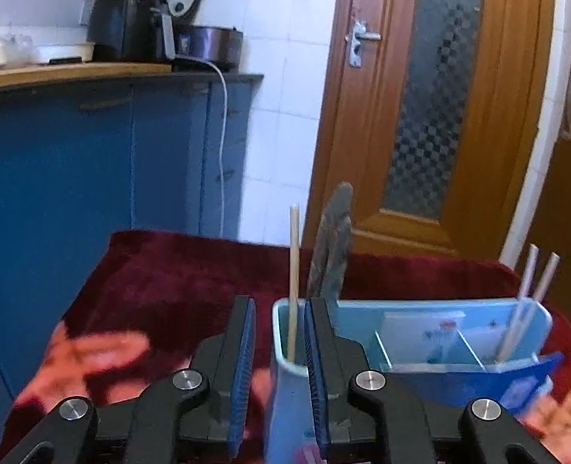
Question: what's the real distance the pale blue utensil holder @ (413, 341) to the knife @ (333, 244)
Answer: 9.2 centimetres

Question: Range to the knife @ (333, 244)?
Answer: 19.7 centimetres

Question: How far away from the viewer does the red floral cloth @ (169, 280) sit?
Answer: 38.9 centimetres

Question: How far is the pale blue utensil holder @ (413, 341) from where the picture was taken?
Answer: 22.7 centimetres

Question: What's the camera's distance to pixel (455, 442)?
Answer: 6.5 centimetres

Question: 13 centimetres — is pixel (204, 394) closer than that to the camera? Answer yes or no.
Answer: Yes

